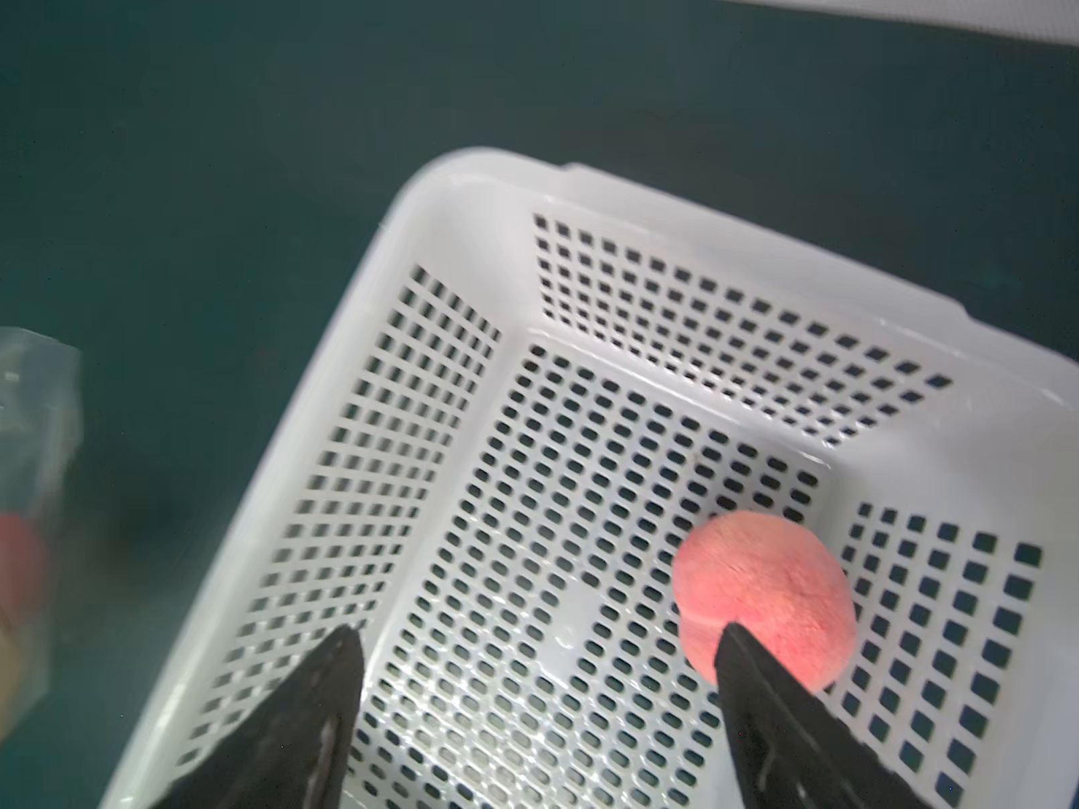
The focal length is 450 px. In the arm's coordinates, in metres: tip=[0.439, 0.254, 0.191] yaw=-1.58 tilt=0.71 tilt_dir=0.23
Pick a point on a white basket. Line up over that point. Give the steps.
White basket: pixel (594, 366)
Going straight down, the gripper lands at: (586, 564)
Gap right in the image ≈ 0.007 m
Gap up in the image ≈ 0.105 m
Image right, in the arm's axes = (cos(yaw), sin(yaw)) = (cos(-1.58), sin(-1.58)) = (-0.009, -1.000)
Image up, in the arm's axes = (-sin(yaw), cos(yaw)) = (1.000, -0.009)
Move = gap right · image right + gap up · image up = 0.007 · (-0.009, -1.000) + 0.105 · (1.000, -0.009) = (0.105, -0.008) m
Goal = tip + move = (0.439, 0.254) + (0.105, -0.008) = (0.544, 0.246) m
Distance to move = √(0.105² + (-0.008)²) = 0.105 m
Lined up already (within 0.02 m)? 0.105 ≥ 0.02, so no
